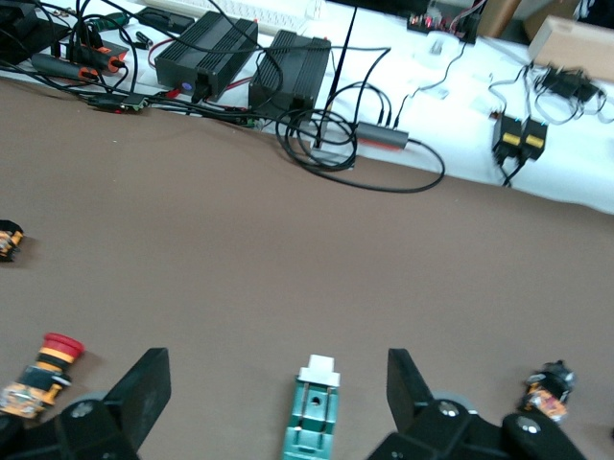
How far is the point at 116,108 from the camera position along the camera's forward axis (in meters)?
0.636

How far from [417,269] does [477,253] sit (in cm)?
10.7

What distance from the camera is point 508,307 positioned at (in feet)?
1.649

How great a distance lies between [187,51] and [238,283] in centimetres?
49.0

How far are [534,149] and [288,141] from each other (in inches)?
19.19

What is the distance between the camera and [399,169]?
25.60 inches

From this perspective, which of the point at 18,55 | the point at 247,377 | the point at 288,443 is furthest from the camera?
the point at 18,55

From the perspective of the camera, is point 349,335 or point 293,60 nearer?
point 349,335

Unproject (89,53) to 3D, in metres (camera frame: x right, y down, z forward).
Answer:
(-0.414, -0.341, 0.693)

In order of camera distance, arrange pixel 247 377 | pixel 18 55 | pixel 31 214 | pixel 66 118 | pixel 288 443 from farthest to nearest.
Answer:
1. pixel 18 55
2. pixel 66 118
3. pixel 31 214
4. pixel 247 377
5. pixel 288 443

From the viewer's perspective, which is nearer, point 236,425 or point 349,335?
point 236,425

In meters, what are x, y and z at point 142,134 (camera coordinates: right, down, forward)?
(-0.277, -0.165, 0.613)

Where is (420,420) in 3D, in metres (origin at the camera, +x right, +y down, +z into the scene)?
(0.031, 0.052, 0.104)

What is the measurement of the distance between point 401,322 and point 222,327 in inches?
8.64

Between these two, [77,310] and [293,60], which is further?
[293,60]

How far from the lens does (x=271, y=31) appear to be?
90.6 cm

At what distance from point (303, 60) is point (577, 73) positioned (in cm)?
73.0

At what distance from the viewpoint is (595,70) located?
1.001 meters

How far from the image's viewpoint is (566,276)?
21.65 inches

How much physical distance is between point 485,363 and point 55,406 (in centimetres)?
46.6

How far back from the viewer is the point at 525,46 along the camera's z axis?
111.4cm

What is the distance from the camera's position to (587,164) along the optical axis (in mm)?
763

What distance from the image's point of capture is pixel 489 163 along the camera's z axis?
2.347ft
